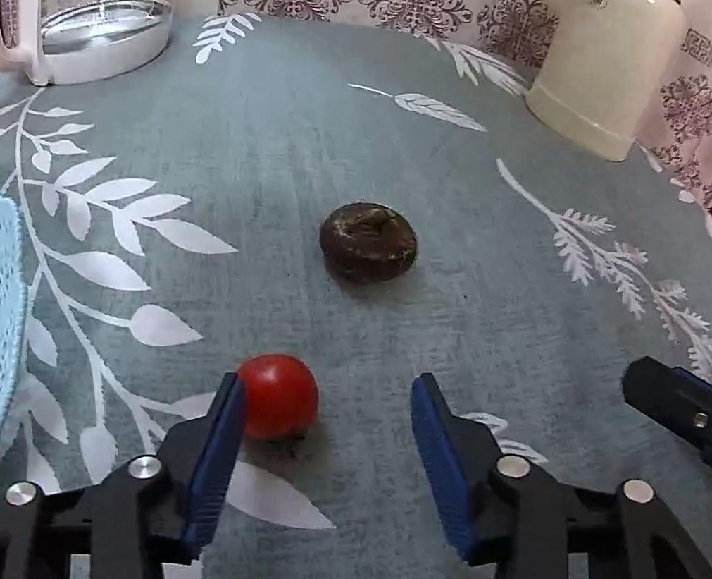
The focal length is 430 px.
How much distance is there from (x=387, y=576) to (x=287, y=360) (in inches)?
3.06

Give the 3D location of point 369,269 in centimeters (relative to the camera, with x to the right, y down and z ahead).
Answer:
(0.6, -0.9, 18.2)

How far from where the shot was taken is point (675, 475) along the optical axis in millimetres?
151

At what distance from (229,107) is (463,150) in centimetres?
16.2

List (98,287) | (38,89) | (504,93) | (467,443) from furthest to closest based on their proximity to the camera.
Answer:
(504,93), (38,89), (98,287), (467,443)

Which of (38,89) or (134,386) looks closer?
(134,386)

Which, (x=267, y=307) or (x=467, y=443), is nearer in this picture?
(x=467, y=443)

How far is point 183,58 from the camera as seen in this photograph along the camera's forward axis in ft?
1.042

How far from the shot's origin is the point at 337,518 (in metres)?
0.125

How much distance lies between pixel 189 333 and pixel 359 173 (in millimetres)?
137

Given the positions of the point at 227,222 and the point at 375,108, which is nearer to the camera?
the point at 227,222

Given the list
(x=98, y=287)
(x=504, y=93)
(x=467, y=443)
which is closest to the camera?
(x=467, y=443)

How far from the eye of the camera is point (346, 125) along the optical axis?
274 millimetres

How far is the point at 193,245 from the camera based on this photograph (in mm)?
184

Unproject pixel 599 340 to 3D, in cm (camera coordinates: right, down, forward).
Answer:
(12.6, 2.7, 19.7)

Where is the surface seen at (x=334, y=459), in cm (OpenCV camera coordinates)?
(-0.7, 5.7, 13.8)

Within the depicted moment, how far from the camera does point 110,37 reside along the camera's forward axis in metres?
0.268

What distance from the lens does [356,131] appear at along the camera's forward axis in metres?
0.271

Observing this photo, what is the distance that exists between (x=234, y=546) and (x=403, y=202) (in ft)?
0.607

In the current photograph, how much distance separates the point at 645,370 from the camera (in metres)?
0.130

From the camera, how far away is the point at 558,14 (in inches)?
19.01

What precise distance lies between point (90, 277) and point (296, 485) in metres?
0.121

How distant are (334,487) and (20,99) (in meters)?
0.352
